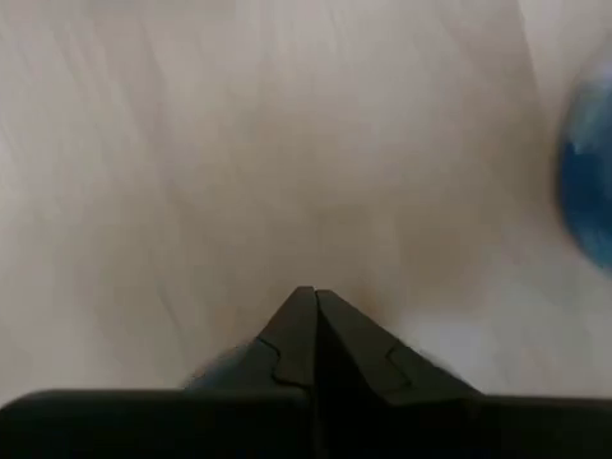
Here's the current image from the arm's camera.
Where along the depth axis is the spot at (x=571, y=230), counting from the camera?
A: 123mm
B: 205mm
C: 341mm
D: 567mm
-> A
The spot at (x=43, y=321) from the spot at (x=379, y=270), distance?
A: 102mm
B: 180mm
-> A
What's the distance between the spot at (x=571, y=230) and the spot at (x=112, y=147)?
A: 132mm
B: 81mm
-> A
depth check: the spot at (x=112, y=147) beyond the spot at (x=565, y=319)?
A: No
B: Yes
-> A
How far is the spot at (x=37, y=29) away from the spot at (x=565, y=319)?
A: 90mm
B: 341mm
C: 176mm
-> C
